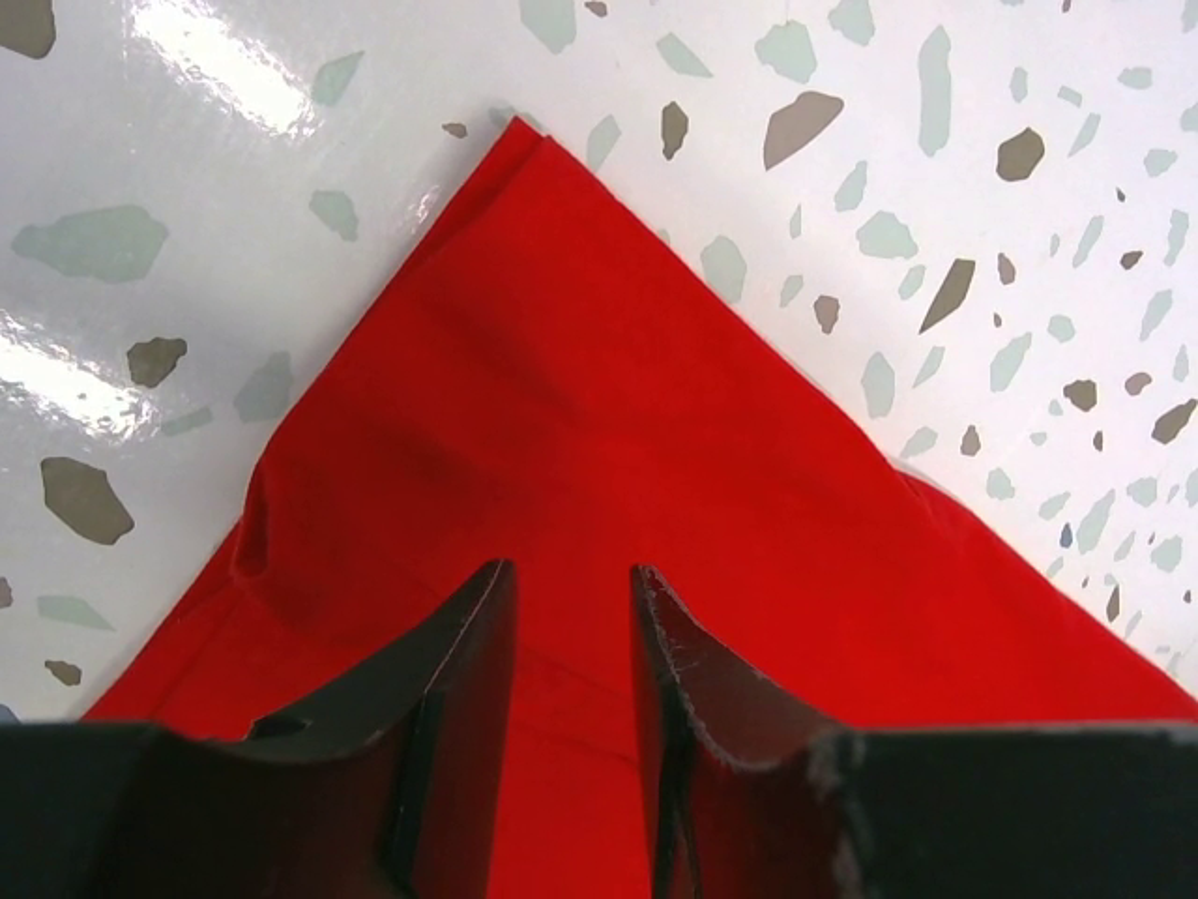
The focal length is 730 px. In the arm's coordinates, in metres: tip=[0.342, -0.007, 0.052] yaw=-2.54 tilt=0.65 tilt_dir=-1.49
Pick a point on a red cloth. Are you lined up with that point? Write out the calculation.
Red cloth: pixel (547, 401)
Spot straight below the gripper: (519, 508)
Gap right in the picture: about 0.008 m
Gap up in the picture: about 0.027 m
Picture right, in the arm's axes = (cos(yaw), sin(yaw)) = (cos(-2.54), sin(-2.54)) = (-0.824, -0.566)
Picture up, in the arm's axes = (-sin(yaw), cos(yaw)) = (0.566, -0.824)
Move = gap right * picture right + gap up * picture up = 0.008 * (-0.824, -0.566) + 0.027 * (0.566, -0.824) = (0.009, -0.027) m
New position = tip + move = (0.342, -0.007) + (0.009, -0.027) = (0.351, -0.034) m
Length of the move = sqrt(0.009^2 + (-0.027)^2) = 0.028 m
Lined up (within 0.02 m)? 0.028 >= 0.02, so no
